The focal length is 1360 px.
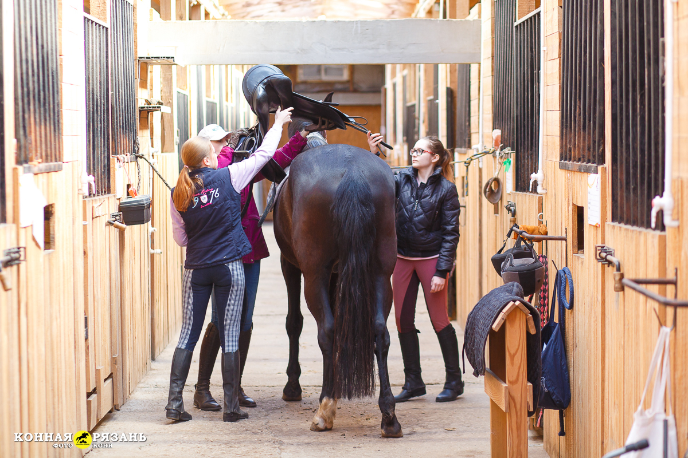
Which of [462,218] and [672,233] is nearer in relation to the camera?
[672,233]

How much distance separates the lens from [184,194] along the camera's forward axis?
22.4 ft

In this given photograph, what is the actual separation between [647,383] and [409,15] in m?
17.9

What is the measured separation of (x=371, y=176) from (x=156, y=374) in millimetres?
3185

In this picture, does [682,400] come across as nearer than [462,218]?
Yes

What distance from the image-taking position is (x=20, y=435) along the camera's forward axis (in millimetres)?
4887

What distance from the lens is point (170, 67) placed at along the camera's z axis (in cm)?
1084

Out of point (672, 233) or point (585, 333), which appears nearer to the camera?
point (672, 233)

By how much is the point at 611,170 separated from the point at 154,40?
234 inches

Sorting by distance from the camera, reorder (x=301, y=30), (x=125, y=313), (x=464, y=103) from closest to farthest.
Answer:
(x=125, y=313) → (x=301, y=30) → (x=464, y=103)

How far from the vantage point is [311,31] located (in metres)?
10.5

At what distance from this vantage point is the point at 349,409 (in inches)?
316

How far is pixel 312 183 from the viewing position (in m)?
6.96

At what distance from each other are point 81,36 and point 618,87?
2.79m

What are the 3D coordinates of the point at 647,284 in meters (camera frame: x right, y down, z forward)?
(0.91, 0.17, 4.09)

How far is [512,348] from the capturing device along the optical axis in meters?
5.54

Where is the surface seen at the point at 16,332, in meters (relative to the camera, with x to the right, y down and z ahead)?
(-1.16, 0.37, 4.84)

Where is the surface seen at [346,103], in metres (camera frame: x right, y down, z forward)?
(0.06, -2.99, 32.41)

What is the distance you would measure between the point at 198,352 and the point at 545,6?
5.12 metres

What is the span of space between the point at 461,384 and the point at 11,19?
4.42 metres

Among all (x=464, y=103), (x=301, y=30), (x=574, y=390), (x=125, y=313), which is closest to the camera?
(x=574, y=390)

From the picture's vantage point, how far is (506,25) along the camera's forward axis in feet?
30.0

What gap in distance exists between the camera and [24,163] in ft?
16.8
